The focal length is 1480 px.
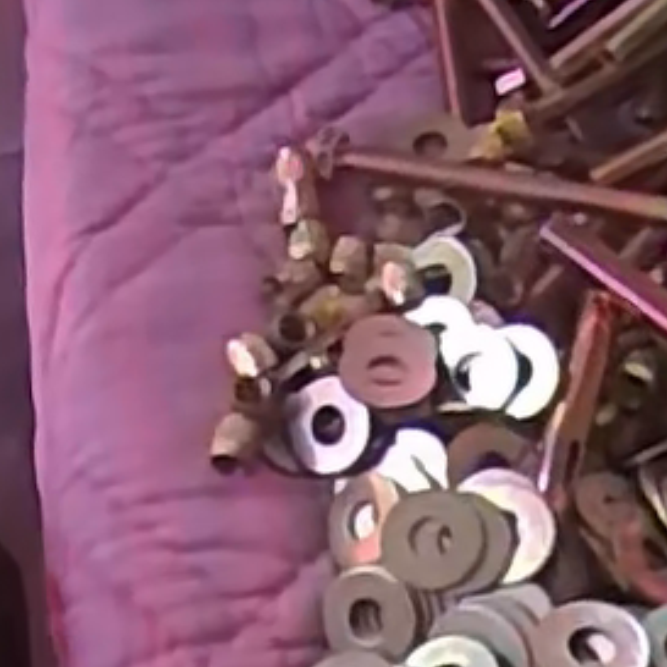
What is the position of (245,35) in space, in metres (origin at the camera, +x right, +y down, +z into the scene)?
(-0.028, -0.097, 0.474)

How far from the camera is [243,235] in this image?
437mm

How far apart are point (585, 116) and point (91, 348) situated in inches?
6.59

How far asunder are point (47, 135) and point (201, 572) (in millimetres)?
154

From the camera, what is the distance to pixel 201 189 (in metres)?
0.44

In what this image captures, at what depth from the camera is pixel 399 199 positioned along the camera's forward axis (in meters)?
0.44

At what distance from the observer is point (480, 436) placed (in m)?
0.39

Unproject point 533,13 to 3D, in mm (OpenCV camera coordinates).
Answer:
(65, -103, 480)

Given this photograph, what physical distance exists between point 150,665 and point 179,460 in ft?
0.18

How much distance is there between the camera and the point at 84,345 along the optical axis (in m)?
0.41

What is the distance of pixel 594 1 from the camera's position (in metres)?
0.48

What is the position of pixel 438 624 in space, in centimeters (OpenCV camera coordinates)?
(2.4, 6.8, 36.3)

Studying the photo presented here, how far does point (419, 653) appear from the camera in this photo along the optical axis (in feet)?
1.18

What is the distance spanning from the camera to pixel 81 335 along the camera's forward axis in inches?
16.15

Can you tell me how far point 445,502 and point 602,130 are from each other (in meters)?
0.15

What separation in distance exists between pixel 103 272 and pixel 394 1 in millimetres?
147

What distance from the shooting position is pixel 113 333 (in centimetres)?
40.9
